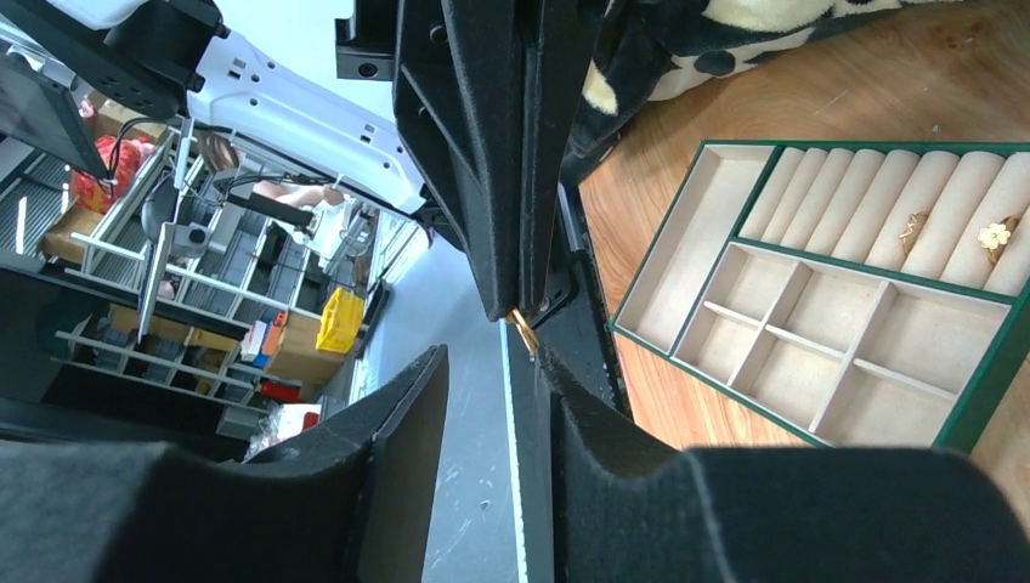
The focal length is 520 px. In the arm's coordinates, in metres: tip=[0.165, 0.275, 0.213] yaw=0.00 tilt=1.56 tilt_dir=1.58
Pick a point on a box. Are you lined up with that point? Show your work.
Box: pixel (860, 337)
Where the gripper would land if it went straight down: (827, 500)
Error right in the picture ~ 0.050 m
Error up in the picture ~ 0.057 m
Picture right, in the arm's axes = (cos(yaw), sin(yaw)) = (cos(0.00), sin(0.00)) = (1.000, 0.000)
Picture up, in the arm's axes = (-sin(yaw), cos(yaw)) = (0.000, 1.000)
Move = error right * picture right + error up * picture up = 0.050 * (1.000, 0.000) + 0.057 * (0.000, 1.000) = (0.050, 0.057) m
Goal = tip + move = (0.165, 0.275) + (0.050, 0.057) = (0.215, 0.332) m
Distance to move = sqrt(0.050**2 + 0.057**2) = 0.076 m
Lined up (within 0.02 m)? 0.076 >= 0.02, so no
